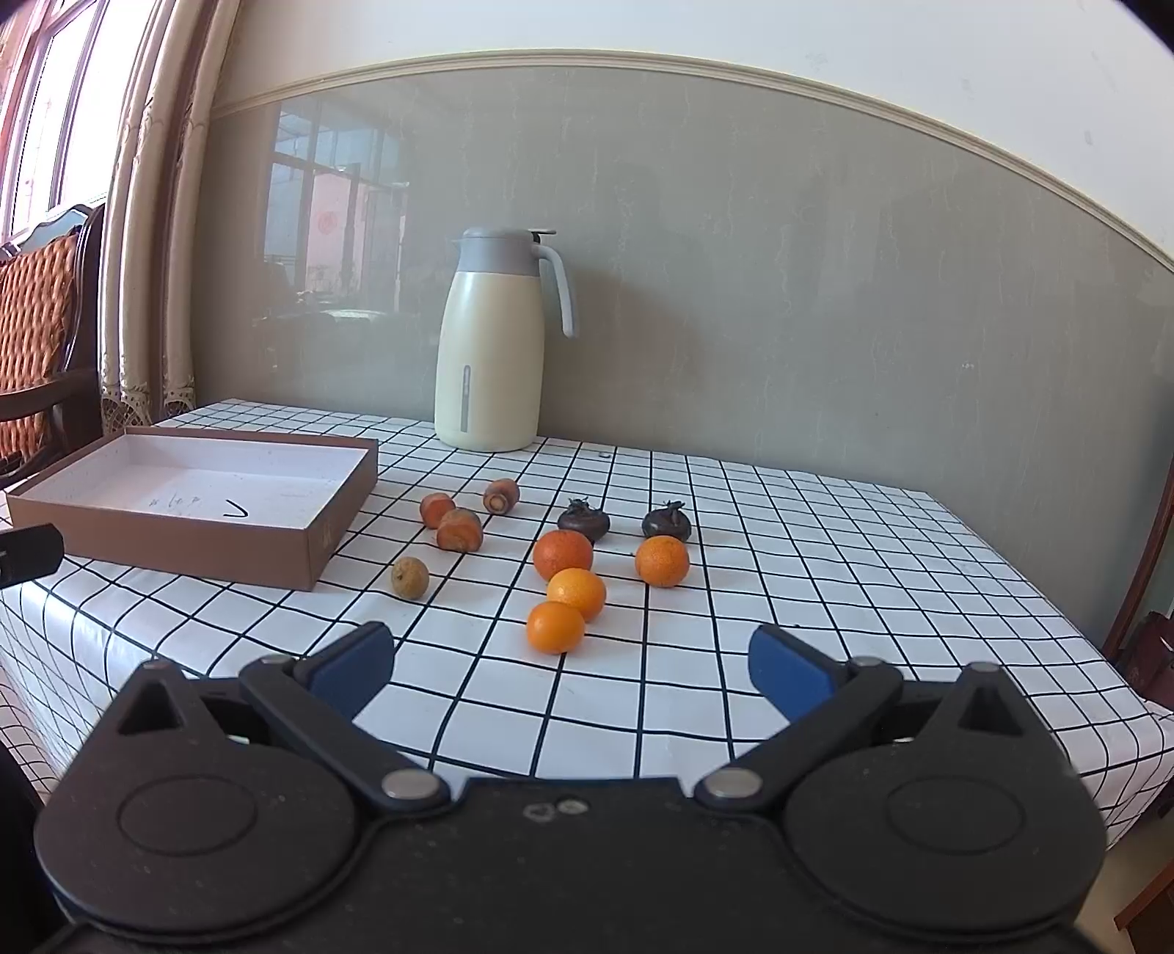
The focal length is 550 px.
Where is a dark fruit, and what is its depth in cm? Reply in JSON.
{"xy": [666, 521], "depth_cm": 46.1}
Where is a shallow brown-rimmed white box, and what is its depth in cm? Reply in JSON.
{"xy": [258, 508], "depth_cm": 43.7}
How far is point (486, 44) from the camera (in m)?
0.60
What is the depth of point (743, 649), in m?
0.33
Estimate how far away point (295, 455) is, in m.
0.51
